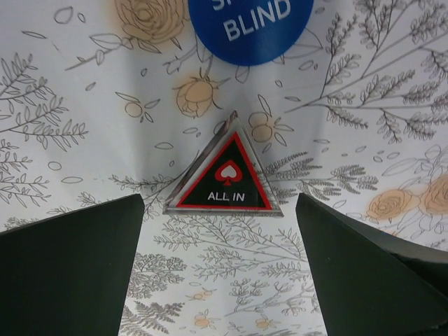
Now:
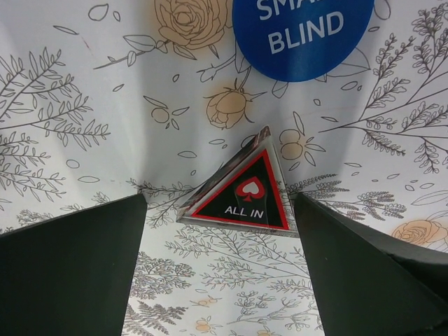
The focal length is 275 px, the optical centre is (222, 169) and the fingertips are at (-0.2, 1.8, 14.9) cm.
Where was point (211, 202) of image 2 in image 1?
[192, 191]
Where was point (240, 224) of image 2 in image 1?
[223, 209]
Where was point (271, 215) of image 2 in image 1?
[252, 196]
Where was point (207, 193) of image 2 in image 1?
[187, 182]
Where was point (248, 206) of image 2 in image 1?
[229, 190]
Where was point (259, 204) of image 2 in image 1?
[239, 187]
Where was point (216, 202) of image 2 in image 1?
[198, 190]
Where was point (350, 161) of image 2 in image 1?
[318, 138]
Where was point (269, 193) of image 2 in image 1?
[247, 175]
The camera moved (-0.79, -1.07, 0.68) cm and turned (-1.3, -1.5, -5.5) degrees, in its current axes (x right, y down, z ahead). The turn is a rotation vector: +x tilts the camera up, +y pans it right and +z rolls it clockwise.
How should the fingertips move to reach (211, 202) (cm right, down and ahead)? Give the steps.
Same point in image 1: (192, 191)
Lens distortion: small
Without the rotation = (192, 191) rotated by (1.3, 1.5, 5.5) degrees = (198, 182)
Disparity in y = 182 − 202 = -20 px
Pixels from centre = 182 − 169 = 13 px
Depth = (focal length × move down − pixels from centre × move ahead) ÷ disparity = (275 × (-1.07) − 13 × 0.68) ÷ (-20) = (-294.25 − 8.84) ÷ (-20) = -303.09 ÷ (-20) = 15.2 cm
Right of the camera = (x − centre x) × depth ÷ focal length = (211 − 222) × 15.2 ÷ 275 = -0.6 cm
Down from the camera = (y − centre y) × depth ÷ focal length = (202 − 169) × 15.2 ÷ 275 = 1.8 cm
From the fingertips = (right, down, depth) − fingertips = (-0.6, 1.8, 15.2) − (-0.2, 1.8, 14.9) = (-0.4, 0.0, 0.3) cm
Would the fingertips close on that exact spot? yes
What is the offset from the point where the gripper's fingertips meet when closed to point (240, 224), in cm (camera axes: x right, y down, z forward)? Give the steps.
Same point in image 1: (223, 209)
Lens distortion: small
Without the rotation = (223, 209) rotated by (1.3, 1.5, 5.5) degrees = (227, 203)
Disparity in y = 203 − 224 = -21 px
Pixels from centre = 203 − 169 = 34 px
Depth = (focal length × move down − pixels from centre × move ahead) ÷ disparity = (275 × (-1.07) − 34 × 0.68) ÷ (-21) = (-294.25 − 23.12) ÷ (-21) = -317.37 ÷ (-21) = 15.1 cm
Right of the camera = (x − centre x) × depth ÷ focal length = (240 − 222) × 15.1 ÷ 275 = 1.0 cm
Down from the camera = (y − centre y) × depth ÷ focal length = (224 − 169) × 15.1 ÷ 275 = 3.0 cm
From the fingertips = (right, down, depth) − fingertips = (1.0, 3.0, 15.1) − (-0.2, 1.8, 14.9) = (1.2, 1.2, 0.2) cm
Would the fingertips close on that exact spot? yes
